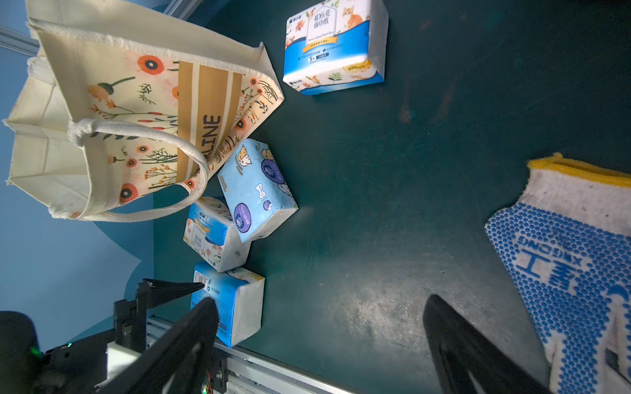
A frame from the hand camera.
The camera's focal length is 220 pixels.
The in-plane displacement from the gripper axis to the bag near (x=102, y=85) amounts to 25.1 centimetres left and 7.2 centimetres up.
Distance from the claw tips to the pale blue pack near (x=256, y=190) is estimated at 28.0 centimetres.
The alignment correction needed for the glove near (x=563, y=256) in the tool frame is 21.2 centimetres right and 4.7 centimetres down.
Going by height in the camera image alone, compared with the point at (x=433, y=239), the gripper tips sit lower.
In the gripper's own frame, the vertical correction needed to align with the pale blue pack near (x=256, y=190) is 7.4 centimetres down.
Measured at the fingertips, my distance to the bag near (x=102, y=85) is 33.8 centimetres.
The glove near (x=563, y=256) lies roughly 23.3 centimetres from the fingertips.
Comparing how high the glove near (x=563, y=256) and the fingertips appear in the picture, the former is higher.
